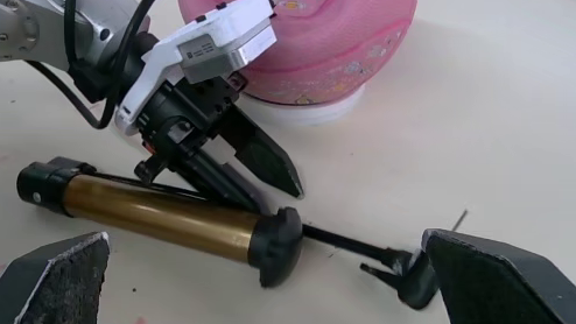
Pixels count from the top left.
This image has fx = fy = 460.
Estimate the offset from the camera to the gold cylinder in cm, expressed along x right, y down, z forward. [-2.3, 0.1, 26.1]
